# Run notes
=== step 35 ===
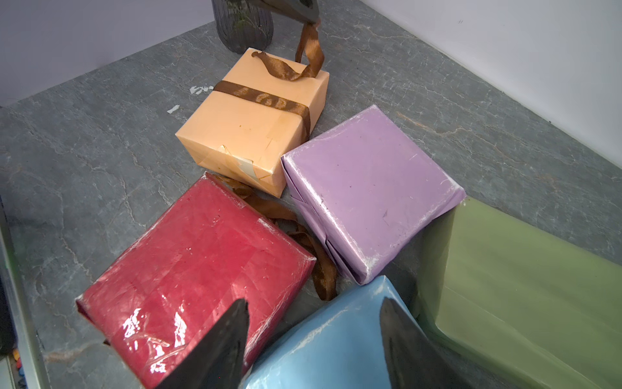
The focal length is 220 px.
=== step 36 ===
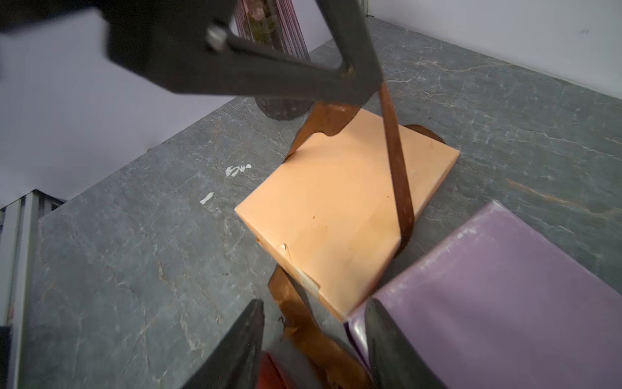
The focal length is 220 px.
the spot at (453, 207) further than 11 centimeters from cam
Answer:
yes
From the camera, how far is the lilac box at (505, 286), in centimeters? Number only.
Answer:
12.4
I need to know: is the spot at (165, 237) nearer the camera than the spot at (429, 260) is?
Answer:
no
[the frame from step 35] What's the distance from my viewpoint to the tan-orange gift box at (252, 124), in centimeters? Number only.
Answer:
26.1
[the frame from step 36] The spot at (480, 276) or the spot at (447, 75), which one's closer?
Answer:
spot at (480, 276)
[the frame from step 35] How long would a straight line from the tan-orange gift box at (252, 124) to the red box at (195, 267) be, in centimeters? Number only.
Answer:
15.6
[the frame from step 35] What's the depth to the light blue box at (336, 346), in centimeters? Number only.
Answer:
16.0
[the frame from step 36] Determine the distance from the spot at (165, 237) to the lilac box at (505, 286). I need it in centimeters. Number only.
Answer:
33.5
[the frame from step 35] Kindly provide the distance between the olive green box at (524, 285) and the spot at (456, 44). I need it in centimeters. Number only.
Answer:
42.0
